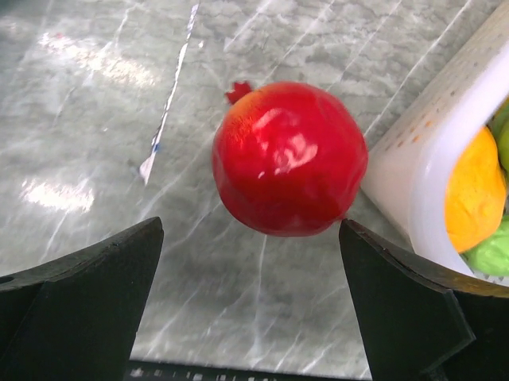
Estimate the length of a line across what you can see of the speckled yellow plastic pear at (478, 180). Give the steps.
Actual size ≈ 6.7 cm
Opposite edges: (465, 250), (488, 129)
Size in pixels = √((488 - 465)² + (250 - 129)²) = 123 px
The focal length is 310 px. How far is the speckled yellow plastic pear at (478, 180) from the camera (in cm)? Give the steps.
Distance from the camera = focal length × actual size / size in pixels = 310 × 6.7 / 123 = 16.9 cm
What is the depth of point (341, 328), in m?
0.232
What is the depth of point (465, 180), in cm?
16.0
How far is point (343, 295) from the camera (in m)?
0.228
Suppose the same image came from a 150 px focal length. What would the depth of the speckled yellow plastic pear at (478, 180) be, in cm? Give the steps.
Distance from the camera = focal length × actual size / size in pixels = 150 × 6.7 / 123 = 8.2 cm
